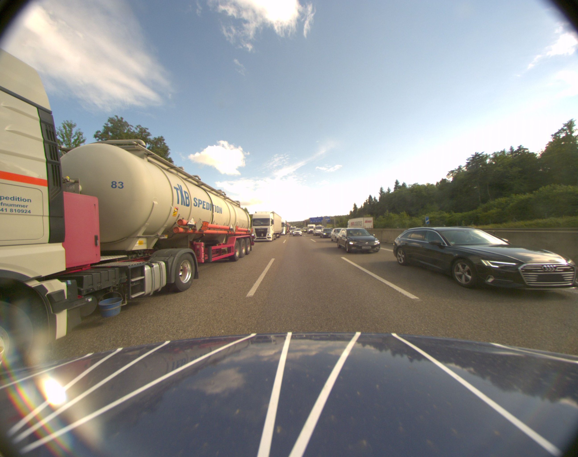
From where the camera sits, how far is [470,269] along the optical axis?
184 inches

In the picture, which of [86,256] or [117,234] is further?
[117,234]

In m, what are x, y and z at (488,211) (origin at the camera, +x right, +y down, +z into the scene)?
(41.09, -3.92, 42.10)

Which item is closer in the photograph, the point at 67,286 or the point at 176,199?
the point at 67,286

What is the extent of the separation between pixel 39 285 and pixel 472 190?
9423 cm

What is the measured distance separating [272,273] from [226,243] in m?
4.05

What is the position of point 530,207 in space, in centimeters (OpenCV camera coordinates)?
(3809, -363, 3220)

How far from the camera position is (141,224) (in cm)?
427

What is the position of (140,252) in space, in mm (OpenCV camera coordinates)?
(-3608, 524, 4896)

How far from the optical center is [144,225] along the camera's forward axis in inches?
171

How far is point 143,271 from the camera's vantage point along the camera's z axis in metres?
4.12

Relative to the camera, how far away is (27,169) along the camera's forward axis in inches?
88.5

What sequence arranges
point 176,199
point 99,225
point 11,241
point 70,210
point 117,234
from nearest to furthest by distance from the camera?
point 11,241, point 70,210, point 99,225, point 117,234, point 176,199

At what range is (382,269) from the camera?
25.6 feet

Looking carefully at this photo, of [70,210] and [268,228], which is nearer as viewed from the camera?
[70,210]

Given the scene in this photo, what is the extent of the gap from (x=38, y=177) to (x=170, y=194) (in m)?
2.82

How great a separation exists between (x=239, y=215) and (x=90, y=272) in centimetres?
874

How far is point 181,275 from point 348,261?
7.15 metres

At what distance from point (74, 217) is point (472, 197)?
3686 inches

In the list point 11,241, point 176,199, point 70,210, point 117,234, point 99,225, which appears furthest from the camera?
point 176,199

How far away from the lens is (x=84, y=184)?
382 centimetres

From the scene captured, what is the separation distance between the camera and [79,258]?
3037 mm

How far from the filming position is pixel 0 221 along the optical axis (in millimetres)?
2022
